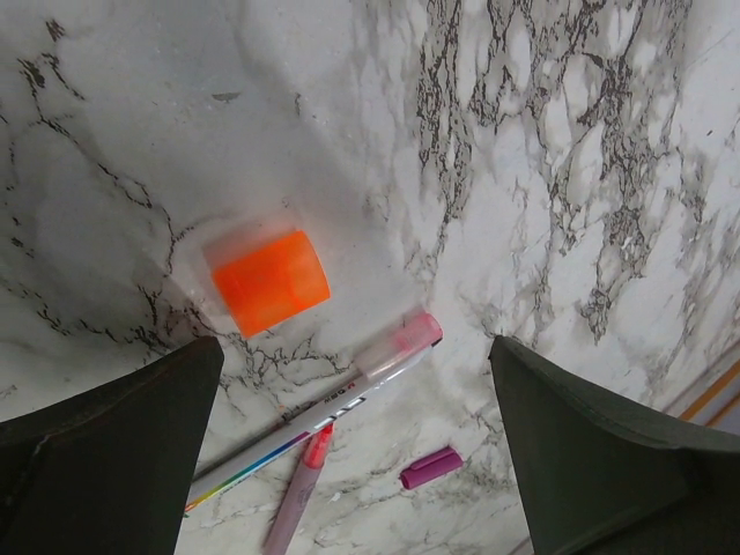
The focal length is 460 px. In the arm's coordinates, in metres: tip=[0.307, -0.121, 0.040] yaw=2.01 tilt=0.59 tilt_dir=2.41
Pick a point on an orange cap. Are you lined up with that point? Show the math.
Orange cap: at (268, 286)
Where the gripper would land: (318, 297)
Gap right in the image: about -0.020 m
Gap up in the image: about 0.021 m
Image right, in the arm's axes = (cos(yaw), sin(yaw)) = (cos(2.01), sin(2.01)) = (-0.425, 0.905)
Image up, in the arm's axes = (-sin(yaw), cos(yaw)) = (-0.905, -0.425)
Move = gap right * image right + gap up * image up = -0.020 * (-0.425, 0.905) + 0.021 * (-0.905, -0.425) = (-0.011, -0.027) m
Target = tip + move = (0.307, -0.121) + (-0.011, -0.027) = (0.296, -0.148) m
Length of the move = sqrt((-0.011)^2 + (-0.027)^2) = 0.029 m
Lined up (within 0.02 m)? 0.029 >= 0.02, so no
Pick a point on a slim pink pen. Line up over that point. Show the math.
Slim pink pen: at (294, 503)
Where the gripper would land: (318, 297)
Gap right in the image: about -0.026 m
Gap up in the image: about -0.112 m
Image right, in the arm's axes = (cos(yaw), sin(yaw)) = (cos(2.01), sin(2.01)) = (-0.425, 0.905)
Image up, in the arm's axes = (-sin(yaw), cos(yaw)) = (-0.905, -0.425)
Move = gap right * image right + gap up * image up = -0.026 * (-0.425, 0.905) + (-0.112) * (-0.905, -0.425) = (0.112, 0.024) m
Target = tip + move = (0.307, -0.121) + (0.112, 0.024) = (0.419, -0.097) m
Length of the move = sqrt(0.112^2 + 0.024^2) = 0.115 m
Lined up before moving (within 0.02 m)? 0.115 >= 0.02, so no
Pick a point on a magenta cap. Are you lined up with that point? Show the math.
Magenta cap: at (443, 461)
Where the gripper would land: (318, 297)
Gap right in the image: about 0.069 m
Gap up in the image: about -0.156 m
Image right, in the arm's axes = (cos(yaw), sin(yaw)) = (cos(2.01), sin(2.01)) = (-0.425, 0.905)
Image up, in the arm's axes = (-sin(yaw), cos(yaw)) = (-0.905, -0.425)
Move = gap right * image right + gap up * image up = 0.069 * (-0.425, 0.905) + (-0.156) * (-0.905, -0.425) = (0.112, 0.129) m
Target = tip + move = (0.307, -0.121) + (0.112, 0.129) = (0.419, 0.008) m
Length of the move = sqrt(0.112^2 + 0.129^2) = 0.171 m
Lined up (within 0.02 m)? 0.171 >= 0.02, so no
